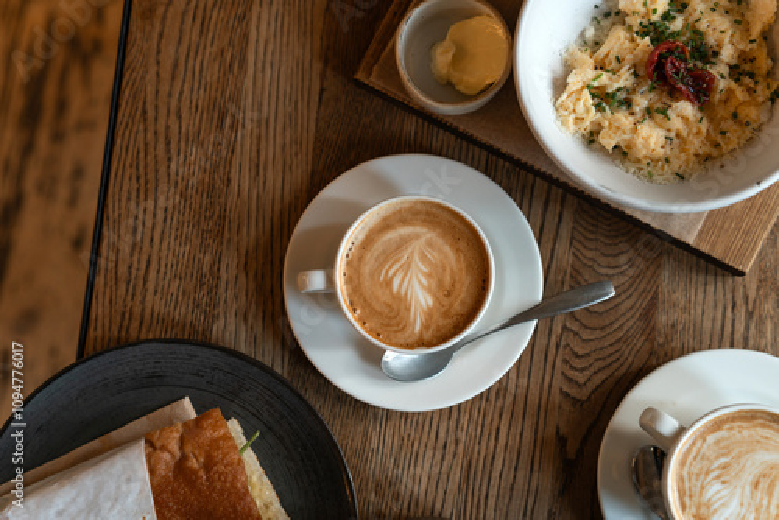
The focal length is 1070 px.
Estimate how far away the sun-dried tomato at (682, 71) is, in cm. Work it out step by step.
Endpoints: (651, 50), (712, 94)
Actual size ≈ 4.2 cm
Apparent size = sqrt((712 - 651)^2 + (94 - 50)^2) = 75 px
Depth = focal length * actual size / apparent size = 1070 * 4.2 / 75 = 59.9 cm
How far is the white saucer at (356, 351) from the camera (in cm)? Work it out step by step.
Endpoints: (283, 282), (543, 282)
Actual size ≈ 15.8 cm
Apparent size = 543 - 283 = 260 px
Depth = focal length * actual size / apparent size = 1070 * 15.8 / 260 = 65.0 cm
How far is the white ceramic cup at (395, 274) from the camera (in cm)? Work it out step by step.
Endpoints: (354, 328), (471, 217)
Actual size ≈ 9.4 cm
Apparent size = sqrt((471 - 354)^2 + (328 - 217)^2) = 161 px
Depth = focal length * actual size / apparent size = 1070 * 9.4 / 161 = 62.5 cm
